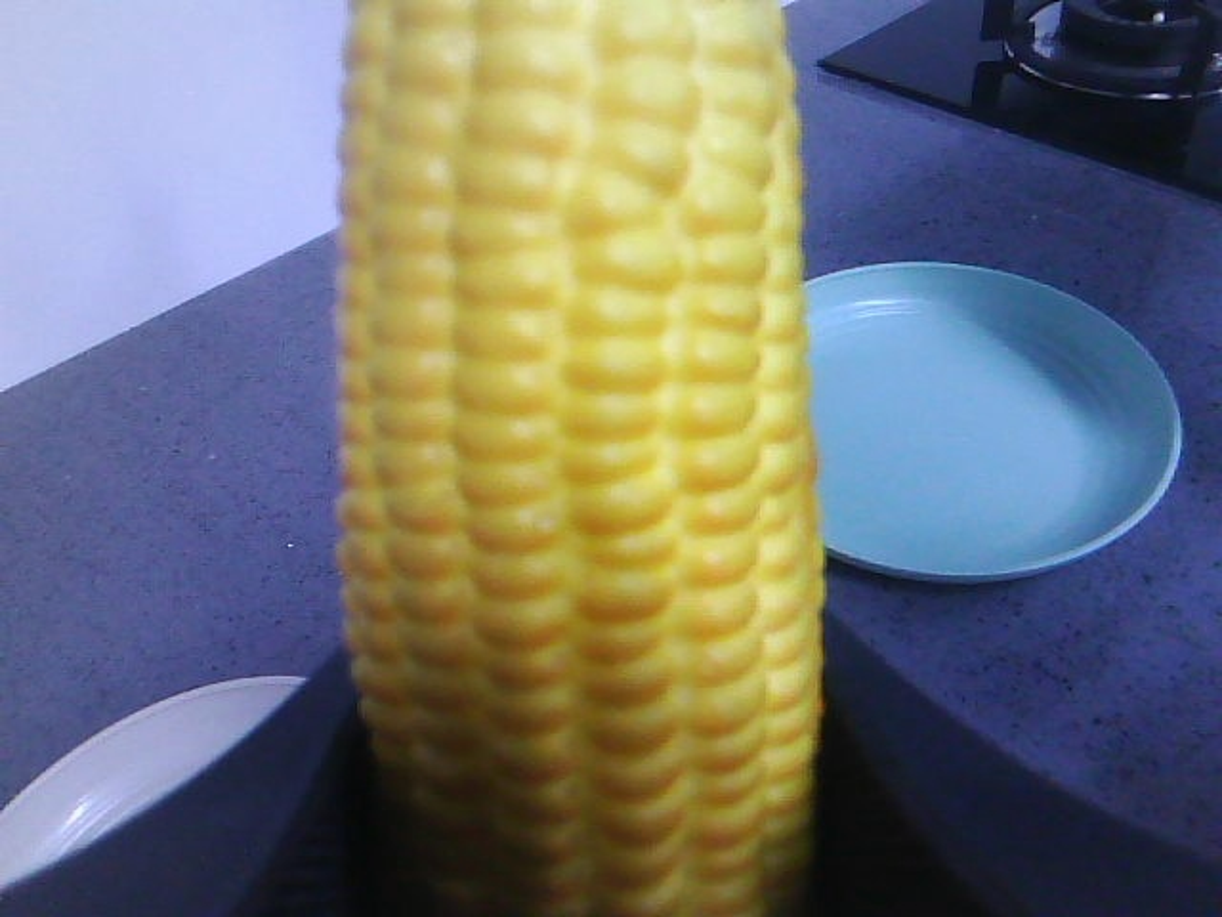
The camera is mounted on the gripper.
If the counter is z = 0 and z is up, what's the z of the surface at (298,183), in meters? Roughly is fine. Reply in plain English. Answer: The surface at (298,183) is 0.04 metres above the counter.
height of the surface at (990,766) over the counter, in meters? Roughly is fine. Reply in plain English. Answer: Relative to the counter, the height of the surface at (990,766) is 0.25 metres.
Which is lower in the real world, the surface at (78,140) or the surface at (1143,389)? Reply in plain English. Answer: Of the surface at (78,140) and the surface at (1143,389), the surface at (1143,389) is lower.
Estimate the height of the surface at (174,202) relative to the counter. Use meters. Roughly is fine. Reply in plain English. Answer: Measured up from the counter, the surface at (174,202) is at 0.06 metres.
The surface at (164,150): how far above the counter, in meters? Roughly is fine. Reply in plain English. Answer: Measured up from the counter, the surface at (164,150) is at 0.10 metres.
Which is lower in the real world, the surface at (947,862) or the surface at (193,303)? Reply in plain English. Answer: The one that's lower is the surface at (193,303).
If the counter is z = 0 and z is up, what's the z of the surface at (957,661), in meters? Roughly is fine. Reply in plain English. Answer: The surface at (957,661) is 0.00 metres above the counter.
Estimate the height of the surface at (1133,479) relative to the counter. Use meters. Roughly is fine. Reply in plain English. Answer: The surface at (1133,479) is 0.02 metres above the counter.
